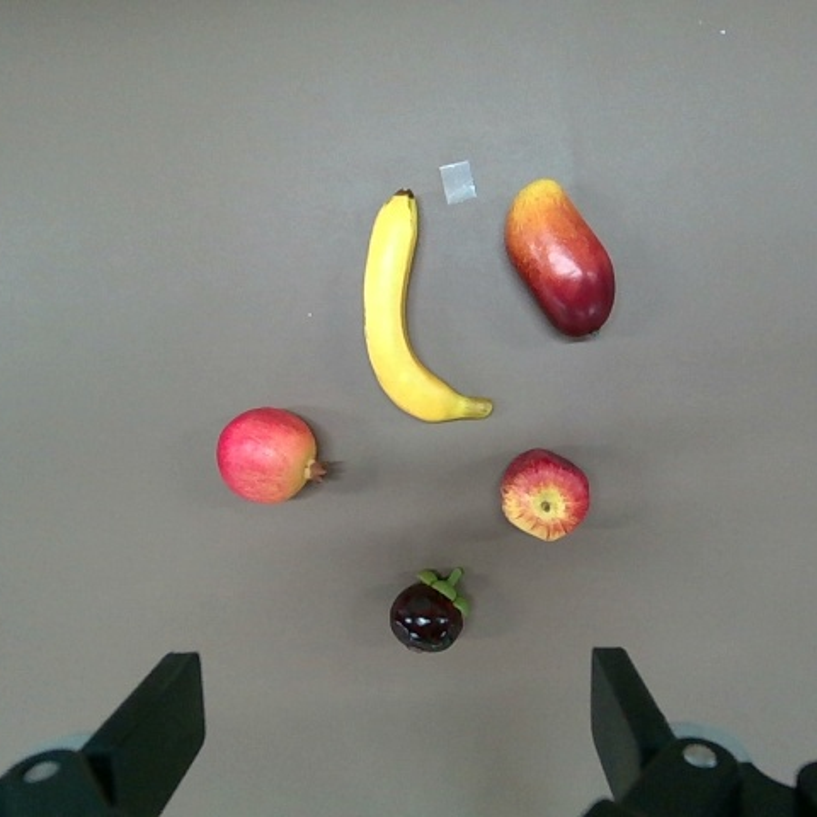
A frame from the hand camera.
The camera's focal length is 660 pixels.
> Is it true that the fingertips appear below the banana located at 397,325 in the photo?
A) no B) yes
B) yes
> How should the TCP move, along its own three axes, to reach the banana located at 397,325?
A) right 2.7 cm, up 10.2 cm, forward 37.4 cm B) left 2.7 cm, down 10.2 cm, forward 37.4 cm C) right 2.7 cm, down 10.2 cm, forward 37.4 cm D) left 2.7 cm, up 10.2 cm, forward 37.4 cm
D) left 2.7 cm, up 10.2 cm, forward 37.4 cm
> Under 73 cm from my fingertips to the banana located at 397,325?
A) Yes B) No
A) Yes
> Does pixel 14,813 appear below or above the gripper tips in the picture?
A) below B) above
A) below
